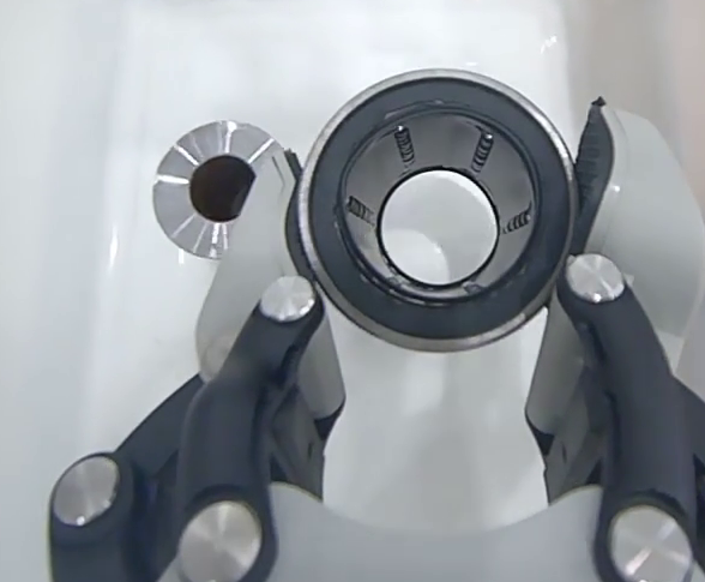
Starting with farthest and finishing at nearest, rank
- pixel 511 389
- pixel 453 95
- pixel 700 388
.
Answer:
pixel 511 389 > pixel 700 388 > pixel 453 95

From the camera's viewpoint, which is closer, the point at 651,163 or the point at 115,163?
the point at 651,163

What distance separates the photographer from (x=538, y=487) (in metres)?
0.200

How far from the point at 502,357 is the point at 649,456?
0.442 ft

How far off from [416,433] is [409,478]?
14 mm

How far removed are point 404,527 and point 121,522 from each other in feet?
0.466

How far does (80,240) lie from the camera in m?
0.215

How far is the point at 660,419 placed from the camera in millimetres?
70

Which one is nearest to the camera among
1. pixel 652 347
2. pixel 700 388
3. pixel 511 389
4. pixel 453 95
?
pixel 652 347

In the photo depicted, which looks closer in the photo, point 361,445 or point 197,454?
point 197,454

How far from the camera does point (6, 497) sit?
0.636 feet

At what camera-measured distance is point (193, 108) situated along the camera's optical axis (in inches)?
8.46

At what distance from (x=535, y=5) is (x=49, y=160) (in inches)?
7.07

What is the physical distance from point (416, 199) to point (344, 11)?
0.079 m

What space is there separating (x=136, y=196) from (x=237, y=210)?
7.2cm

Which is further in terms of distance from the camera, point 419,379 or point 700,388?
point 419,379

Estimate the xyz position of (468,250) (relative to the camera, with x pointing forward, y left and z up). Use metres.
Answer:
(0.201, -0.039, 0.014)

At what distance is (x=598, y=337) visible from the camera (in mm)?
80

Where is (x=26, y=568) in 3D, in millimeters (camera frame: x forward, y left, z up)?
(207, 96, -81)

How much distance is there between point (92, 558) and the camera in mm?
77

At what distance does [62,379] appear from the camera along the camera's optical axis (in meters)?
0.212

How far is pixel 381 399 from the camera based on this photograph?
0.206 m

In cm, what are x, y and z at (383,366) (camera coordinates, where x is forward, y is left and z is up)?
(20.6, -1.0, -2.5)
